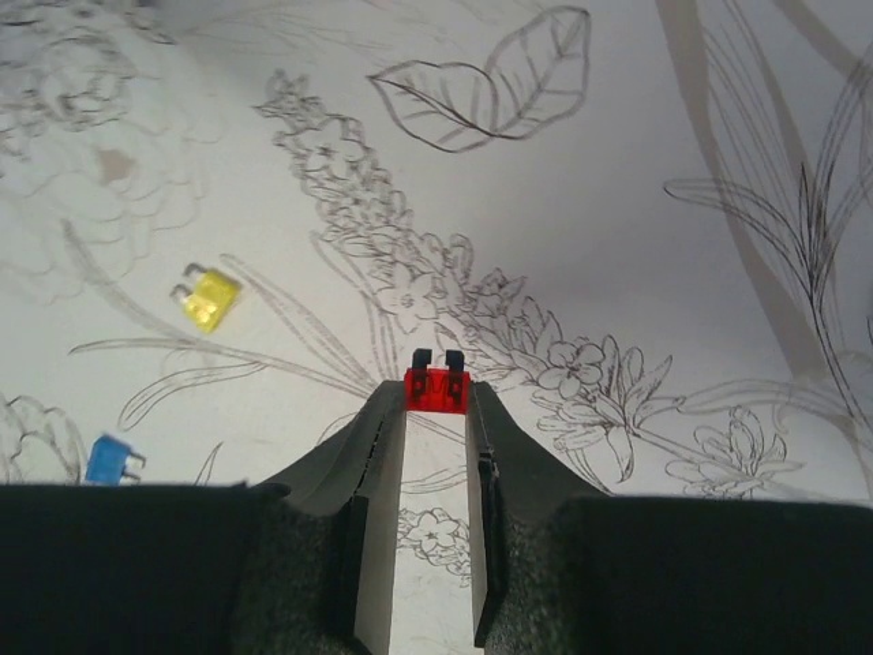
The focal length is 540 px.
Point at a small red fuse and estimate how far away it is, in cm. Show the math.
Location: (434, 389)
Endpoints: (404, 380), (469, 383)
Size in pixels = √((469 - 404)² + (383 - 380)²) = 65 px
Real size ≈ 1.8 cm
Distance = focal length · real size / size in pixels = 540 · 1.8 / 65 = 15.0 cm
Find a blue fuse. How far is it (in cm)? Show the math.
Location: (113, 460)
Endpoints: (91, 457), (135, 470)
Size in pixels = √((135 - 91)² + (470 - 457)²) = 46 px
Real size ≈ 1.8 cm
Distance = focal length · real size / size in pixels = 540 · 1.8 / 46 = 21.1 cm
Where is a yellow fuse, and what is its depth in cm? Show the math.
Location: (208, 303)
Endpoints: (189, 317), (218, 271)
Size in pixels = √((218 - 189)² + (317 - 271)²) = 54 px
Real size ≈ 2.0 cm
Distance = focal length · real size / size in pixels = 540 · 2.0 / 54 = 20.0 cm
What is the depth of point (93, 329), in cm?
19.3
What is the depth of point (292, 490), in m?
0.07
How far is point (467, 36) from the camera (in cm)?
15.8
